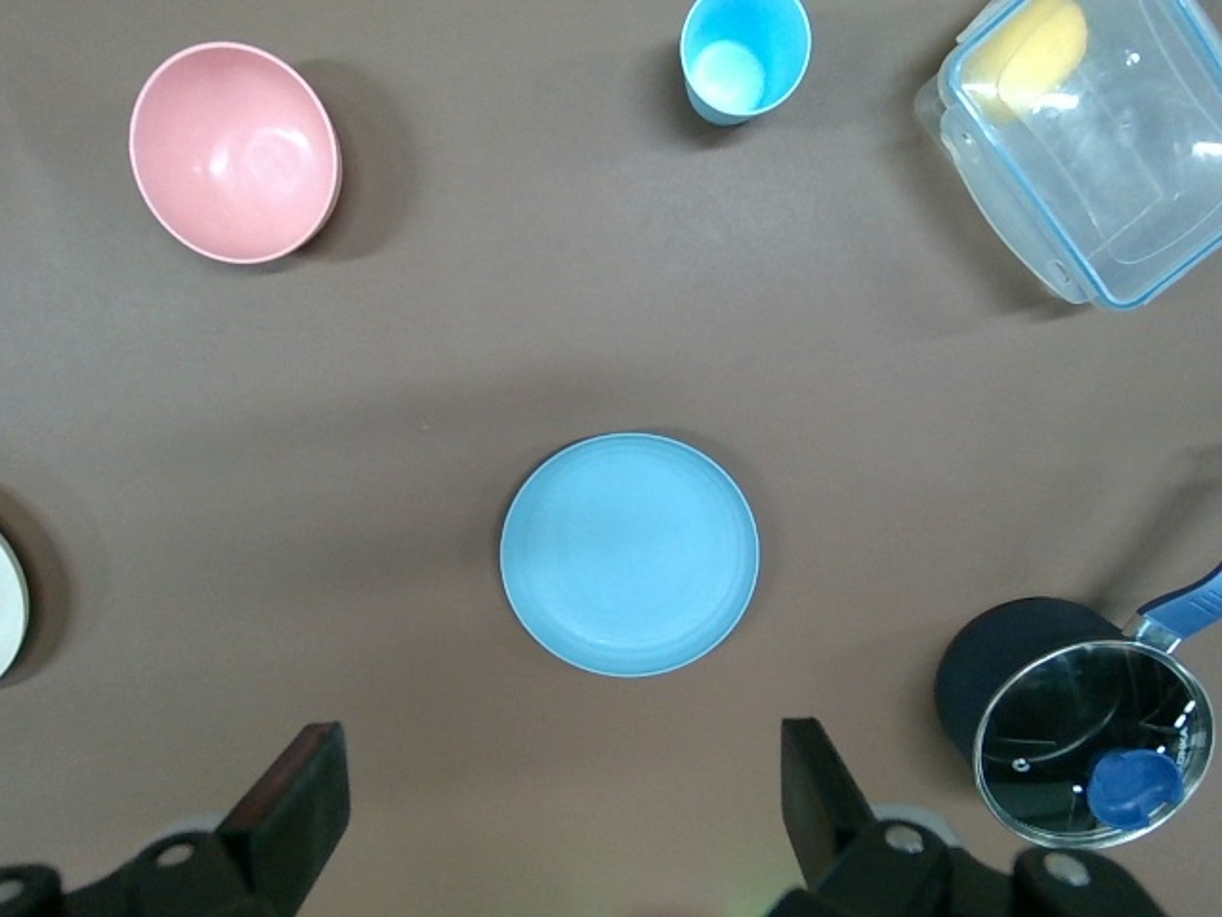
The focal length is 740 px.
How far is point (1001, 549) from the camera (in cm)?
58.5
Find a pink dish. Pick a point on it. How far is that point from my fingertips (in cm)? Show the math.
Where the fingertips would meet: at (567, 730), depth ≈ 16.4 cm
Pink dish: at (235, 148), depth ≈ 51.6 cm
Ahead = object depth − fingertip depth = 51.6 − 16.4 = 35.2 cm
Right of the fingertips ≈ -25.7 cm
Down from the fingertips ≈ -28.1 cm
Straight-line distance = √(ahead² + right² + down²) = √(35.2² + (-25.7)² + (-28.1)²) = 51.9 cm
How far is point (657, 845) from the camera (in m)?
0.656
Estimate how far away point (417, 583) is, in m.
0.602
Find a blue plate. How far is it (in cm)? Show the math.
Location: (631, 539)
Edges: (501, 554), (758, 554)
Size in pixels = 758 − 501 = 257 px
True size ≈ 20.2 cm
Distance = focal length × true size / size in pixels = 740 × 20.2 / 257 = 58.2 cm
